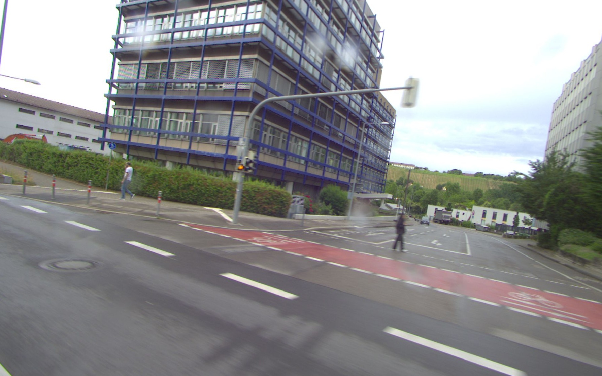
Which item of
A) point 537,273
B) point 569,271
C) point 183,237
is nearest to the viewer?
point 183,237

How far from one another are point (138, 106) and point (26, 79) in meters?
12.9

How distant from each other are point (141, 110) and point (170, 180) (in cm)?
1260

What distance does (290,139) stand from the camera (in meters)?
30.4

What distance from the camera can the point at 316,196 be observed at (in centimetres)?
3048

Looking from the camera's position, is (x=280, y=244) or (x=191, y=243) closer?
(x=191, y=243)

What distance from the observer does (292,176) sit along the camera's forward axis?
29228 mm

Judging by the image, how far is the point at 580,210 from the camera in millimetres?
23565

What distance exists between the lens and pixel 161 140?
27481mm

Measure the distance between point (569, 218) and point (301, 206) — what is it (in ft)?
67.0

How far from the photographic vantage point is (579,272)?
1655 cm

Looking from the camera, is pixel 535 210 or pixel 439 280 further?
pixel 535 210

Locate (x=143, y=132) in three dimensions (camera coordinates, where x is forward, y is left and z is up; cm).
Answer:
(2926, 1359, 458)

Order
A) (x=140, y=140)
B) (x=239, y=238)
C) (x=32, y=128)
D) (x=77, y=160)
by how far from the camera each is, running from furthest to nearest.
(x=32, y=128) > (x=140, y=140) > (x=77, y=160) > (x=239, y=238)

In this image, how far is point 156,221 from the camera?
11.9 meters

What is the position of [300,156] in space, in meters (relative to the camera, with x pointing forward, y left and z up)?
(28.41, 0.00, 2.58)

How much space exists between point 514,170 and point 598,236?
1059cm

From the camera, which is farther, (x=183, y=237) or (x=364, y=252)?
(x=364, y=252)

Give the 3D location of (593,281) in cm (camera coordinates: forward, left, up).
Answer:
(1343, -1216, -375)

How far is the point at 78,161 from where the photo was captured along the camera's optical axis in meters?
23.3

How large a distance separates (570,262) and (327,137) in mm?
20792

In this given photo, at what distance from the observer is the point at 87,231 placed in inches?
314

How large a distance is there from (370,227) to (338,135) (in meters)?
12.2
